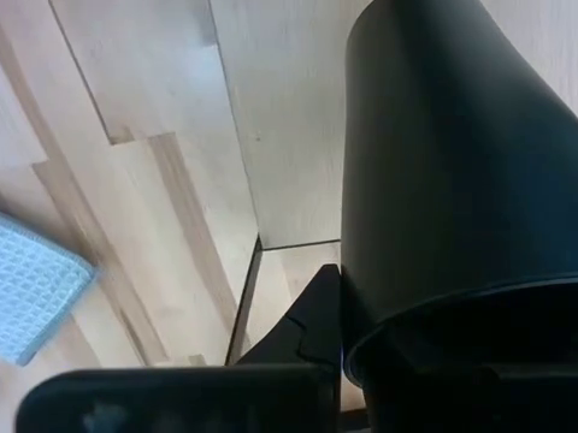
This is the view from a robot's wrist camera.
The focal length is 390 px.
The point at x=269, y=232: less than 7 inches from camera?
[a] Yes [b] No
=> [b] No
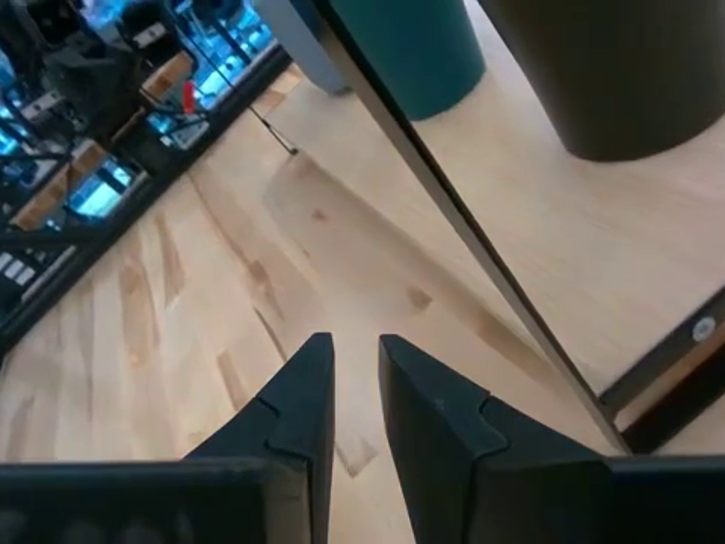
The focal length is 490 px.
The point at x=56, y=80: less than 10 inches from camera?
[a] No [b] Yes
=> [a] No
